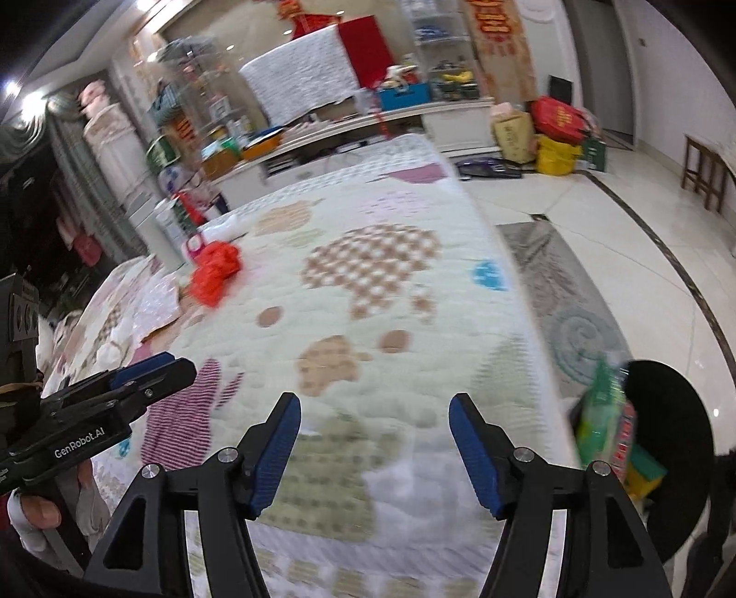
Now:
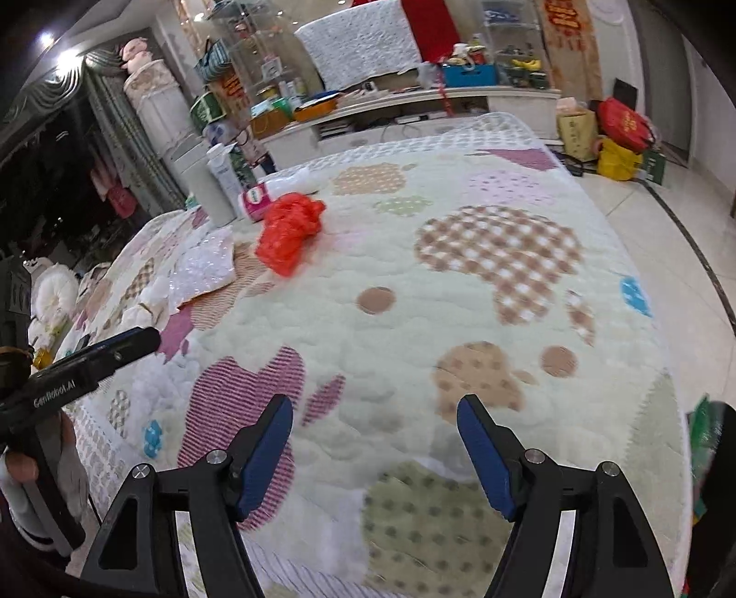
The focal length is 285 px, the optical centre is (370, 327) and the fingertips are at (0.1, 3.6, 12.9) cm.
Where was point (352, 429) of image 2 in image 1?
[245, 408]
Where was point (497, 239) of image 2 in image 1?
[364, 254]
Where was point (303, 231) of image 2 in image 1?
[222, 271]
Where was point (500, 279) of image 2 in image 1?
[359, 286]
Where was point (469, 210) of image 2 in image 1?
[350, 234]
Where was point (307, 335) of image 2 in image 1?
[224, 348]
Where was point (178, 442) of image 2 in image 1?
[141, 441]
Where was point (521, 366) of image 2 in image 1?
[362, 349]
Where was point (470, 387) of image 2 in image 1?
[323, 368]
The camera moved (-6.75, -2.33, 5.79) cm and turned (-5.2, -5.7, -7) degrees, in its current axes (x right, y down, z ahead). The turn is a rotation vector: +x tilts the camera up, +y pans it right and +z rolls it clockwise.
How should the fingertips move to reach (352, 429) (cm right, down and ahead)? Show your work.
In image 1: (245, 408)
Lens distortion: too large to triangulate
Depth by eye ≈ 14.3 cm
Right of the camera ≈ -0.9 cm
Down from the camera ≈ 5.4 cm
Offset = (right, down, depth) − fingertips = (-0.9, 5.4, 14.3) − (0.1, 3.6, 12.9) = (-1.0, 1.8, 1.4) cm
Would the fingertips close on that exact spot? no
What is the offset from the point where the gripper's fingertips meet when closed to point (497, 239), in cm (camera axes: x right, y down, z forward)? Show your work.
In image 1: (364, 254)
Lens distortion: too large to triangulate
Depth by eye ≈ 19.8 cm
Right of the camera ≈ 9.9 cm
Down from the camera ≈ -6.8 cm
Offset = (right, down, depth) − fingertips = (9.9, -6.8, 19.8) − (0.1, 3.6, 12.9) = (9.8, -10.4, 6.9) cm
Would the fingertips close on that exact spot? no
